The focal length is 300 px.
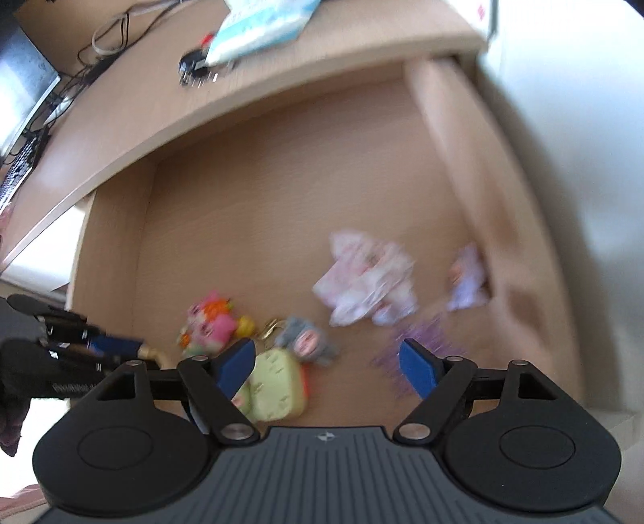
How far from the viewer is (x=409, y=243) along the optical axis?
0.30 m

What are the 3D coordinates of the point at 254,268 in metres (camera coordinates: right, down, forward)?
(-0.085, -0.009, 0.337)

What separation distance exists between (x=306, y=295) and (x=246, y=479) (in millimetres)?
269

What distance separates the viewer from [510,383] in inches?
2.86

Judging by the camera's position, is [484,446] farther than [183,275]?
No

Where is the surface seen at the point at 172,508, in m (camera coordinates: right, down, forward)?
(-0.026, 0.038, 0.033)

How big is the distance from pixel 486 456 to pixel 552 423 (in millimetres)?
22

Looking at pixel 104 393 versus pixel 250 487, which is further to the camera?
pixel 104 393

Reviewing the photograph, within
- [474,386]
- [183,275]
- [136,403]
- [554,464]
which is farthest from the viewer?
[183,275]

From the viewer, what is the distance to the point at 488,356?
0.817 ft

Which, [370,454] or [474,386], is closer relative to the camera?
[370,454]

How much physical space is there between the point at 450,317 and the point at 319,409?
0.15 meters

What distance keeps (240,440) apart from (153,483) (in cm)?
2.2

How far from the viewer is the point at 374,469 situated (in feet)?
0.15

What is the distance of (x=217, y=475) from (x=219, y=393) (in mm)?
31

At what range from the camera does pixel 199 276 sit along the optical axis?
358 millimetres

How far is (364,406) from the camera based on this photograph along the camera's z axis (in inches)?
10.55

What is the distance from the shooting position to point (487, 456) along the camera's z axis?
0.150 feet

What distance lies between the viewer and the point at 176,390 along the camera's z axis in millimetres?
79

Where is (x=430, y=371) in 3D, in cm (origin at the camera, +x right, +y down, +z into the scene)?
(3.6, 3.4, 9.8)

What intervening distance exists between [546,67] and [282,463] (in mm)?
260

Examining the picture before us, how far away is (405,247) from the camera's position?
296mm

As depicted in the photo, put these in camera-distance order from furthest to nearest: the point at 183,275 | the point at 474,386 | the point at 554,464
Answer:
the point at 183,275, the point at 474,386, the point at 554,464
